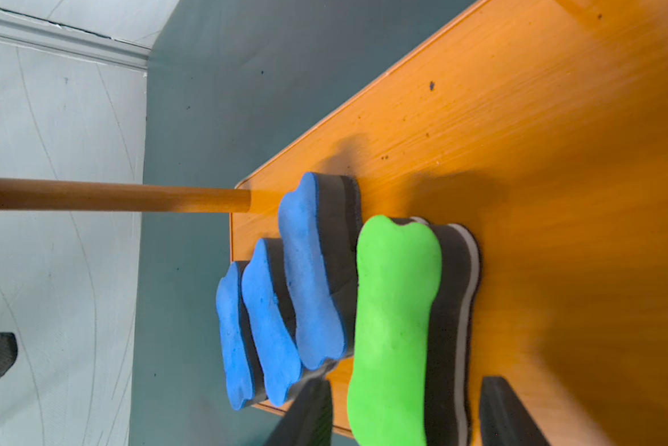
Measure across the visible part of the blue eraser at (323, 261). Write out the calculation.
True size ≈ 7.0 cm
Edge pixels: (314, 173), (335, 361)
Size in the image = √((335 - 314)² + (361 - 173)²) = 189 px
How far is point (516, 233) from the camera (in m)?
0.119
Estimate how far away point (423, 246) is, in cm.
11.5
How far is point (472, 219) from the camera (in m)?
0.131
